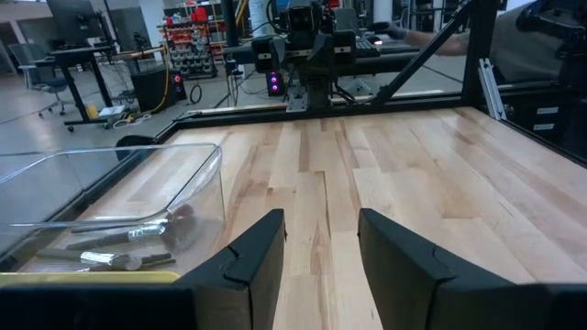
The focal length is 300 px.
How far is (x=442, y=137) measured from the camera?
561 mm

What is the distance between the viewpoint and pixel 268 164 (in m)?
0.529

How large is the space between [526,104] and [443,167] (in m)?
0.422

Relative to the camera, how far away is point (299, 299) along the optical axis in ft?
0.874

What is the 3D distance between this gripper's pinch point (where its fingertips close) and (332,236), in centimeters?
23.8

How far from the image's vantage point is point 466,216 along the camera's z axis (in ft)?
1.131

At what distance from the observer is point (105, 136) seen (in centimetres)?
358.5

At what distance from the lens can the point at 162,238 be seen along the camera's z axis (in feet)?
1.168

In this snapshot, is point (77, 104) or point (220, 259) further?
point (77, 104)

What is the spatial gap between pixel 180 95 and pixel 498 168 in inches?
199.70

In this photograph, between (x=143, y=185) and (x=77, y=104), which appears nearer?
(x=143, y=185)

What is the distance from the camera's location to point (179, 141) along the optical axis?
684 millimetres

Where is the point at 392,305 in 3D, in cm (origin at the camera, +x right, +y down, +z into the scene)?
(2.6, 3.7, 7.9)

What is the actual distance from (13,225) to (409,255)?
1.516 feet

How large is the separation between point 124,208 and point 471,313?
48.3cm

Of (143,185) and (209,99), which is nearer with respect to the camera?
(143,185)

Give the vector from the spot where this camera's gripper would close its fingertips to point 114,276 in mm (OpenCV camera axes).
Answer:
(-150, 64, 117)

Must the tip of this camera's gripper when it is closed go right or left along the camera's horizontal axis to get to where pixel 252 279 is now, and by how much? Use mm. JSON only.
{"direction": "left", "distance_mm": 19}

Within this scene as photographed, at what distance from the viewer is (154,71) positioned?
448.3cm

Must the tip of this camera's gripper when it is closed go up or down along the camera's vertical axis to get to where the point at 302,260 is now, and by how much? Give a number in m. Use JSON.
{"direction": "down", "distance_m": 0.077}

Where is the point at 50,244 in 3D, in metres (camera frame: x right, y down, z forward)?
(-0.311, 0.097, 0.372)

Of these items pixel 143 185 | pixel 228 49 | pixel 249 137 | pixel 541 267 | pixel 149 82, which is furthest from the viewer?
pixel 149 82

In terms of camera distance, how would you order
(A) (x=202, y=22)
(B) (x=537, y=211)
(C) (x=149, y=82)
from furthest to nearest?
(A) (x=202, y=22)
(C) (x=149, y=82)
(B) (x=537, y=211)

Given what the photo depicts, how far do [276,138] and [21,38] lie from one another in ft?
18.028

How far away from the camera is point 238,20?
1201 mm

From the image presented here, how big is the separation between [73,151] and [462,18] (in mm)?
754

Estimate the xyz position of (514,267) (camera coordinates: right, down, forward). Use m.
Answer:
(0.203, 0.092, 0.273)
